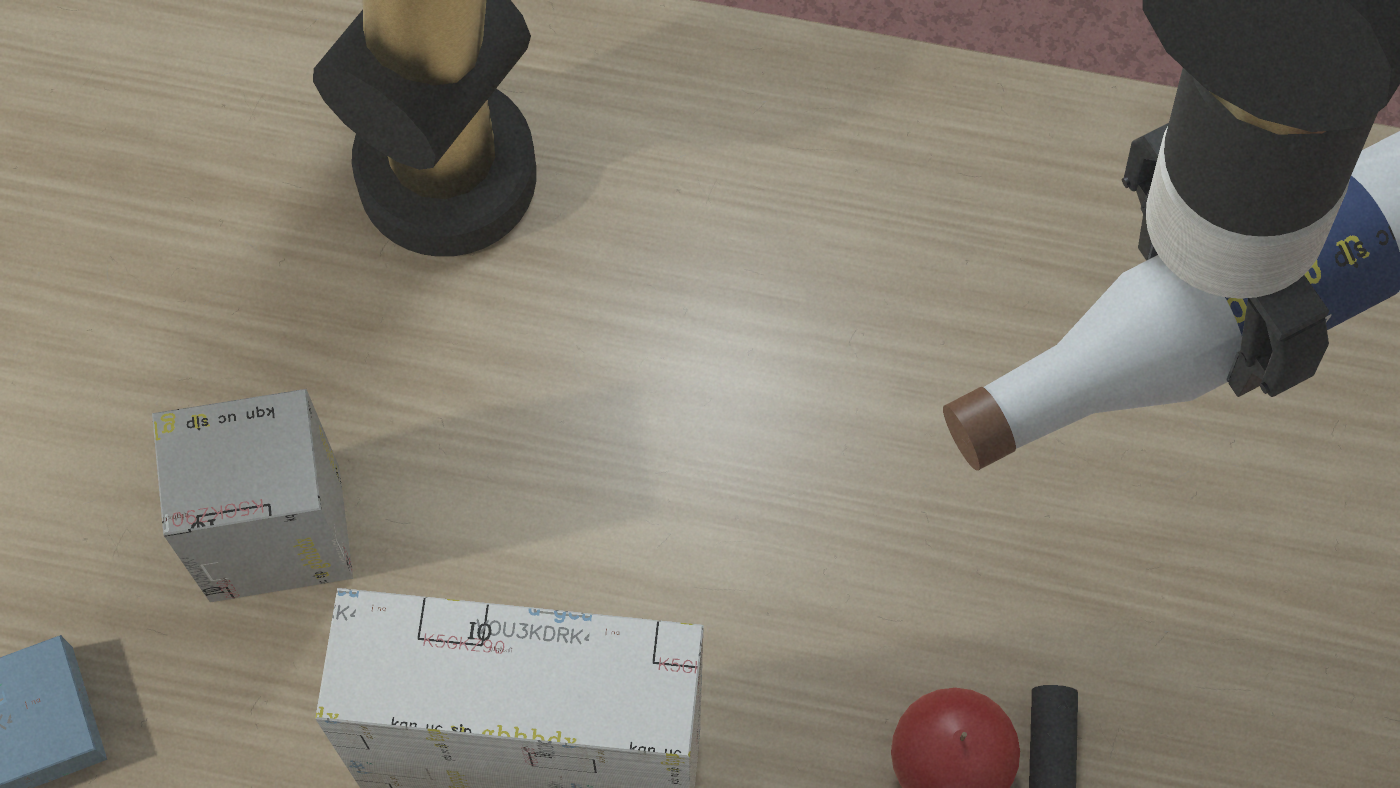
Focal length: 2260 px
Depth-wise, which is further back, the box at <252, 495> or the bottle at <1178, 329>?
The box

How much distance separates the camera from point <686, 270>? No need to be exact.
132 cm

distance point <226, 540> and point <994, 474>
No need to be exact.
43 cm

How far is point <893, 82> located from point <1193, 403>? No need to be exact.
27 cm

